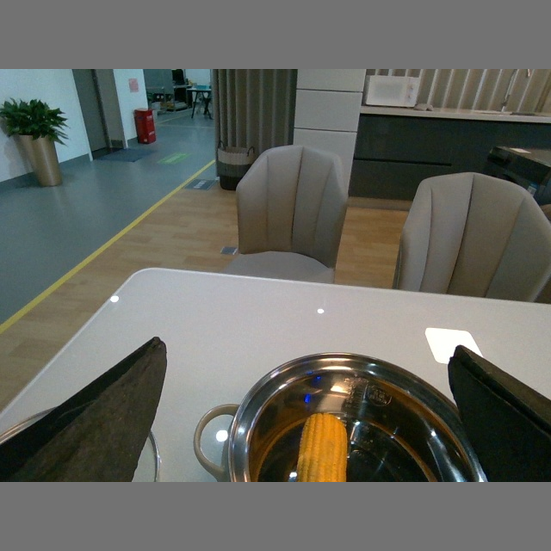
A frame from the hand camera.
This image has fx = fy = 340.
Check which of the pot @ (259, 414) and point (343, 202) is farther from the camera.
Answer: point (343, 202)
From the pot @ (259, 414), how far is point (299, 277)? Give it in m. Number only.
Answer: 1.08
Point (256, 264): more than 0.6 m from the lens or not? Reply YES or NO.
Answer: YES
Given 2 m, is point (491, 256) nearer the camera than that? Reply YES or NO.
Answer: YES
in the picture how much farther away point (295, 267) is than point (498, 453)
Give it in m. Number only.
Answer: 1.40
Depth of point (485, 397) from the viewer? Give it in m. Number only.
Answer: 0.08
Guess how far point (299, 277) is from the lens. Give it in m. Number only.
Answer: 1.41
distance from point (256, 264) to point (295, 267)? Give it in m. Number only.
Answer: 0.17
